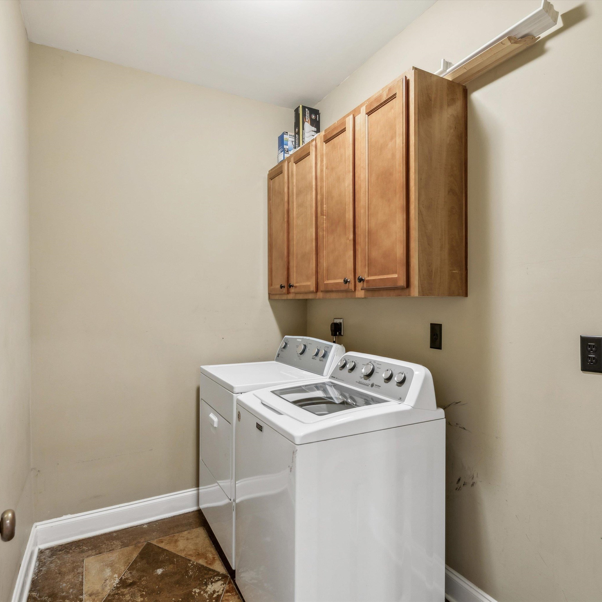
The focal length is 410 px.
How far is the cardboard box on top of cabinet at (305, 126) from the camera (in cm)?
264.1
